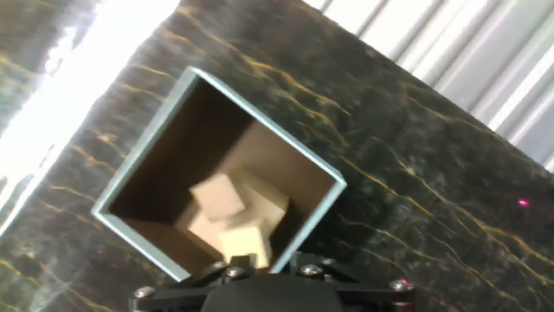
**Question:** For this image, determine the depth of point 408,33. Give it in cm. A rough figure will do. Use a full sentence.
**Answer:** The estimated depth of point 408,33 from the camera is 35 centimetres.

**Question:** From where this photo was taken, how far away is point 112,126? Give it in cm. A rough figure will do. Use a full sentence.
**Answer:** Looking through the camera, point 112,126 is about 38 centimetres away.

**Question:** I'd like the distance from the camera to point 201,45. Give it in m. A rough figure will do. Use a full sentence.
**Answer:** The distance between the lens and point 201,45 is 0.37 metres.

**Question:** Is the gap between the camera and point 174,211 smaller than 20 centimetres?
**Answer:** No.

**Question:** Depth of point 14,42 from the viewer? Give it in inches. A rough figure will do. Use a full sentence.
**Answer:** The distance between the lens and point 14,42 is 15 inches.

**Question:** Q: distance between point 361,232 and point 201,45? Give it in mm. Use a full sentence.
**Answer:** Going straight from point 361,232 to point 201,45 covers 232 millimetres.

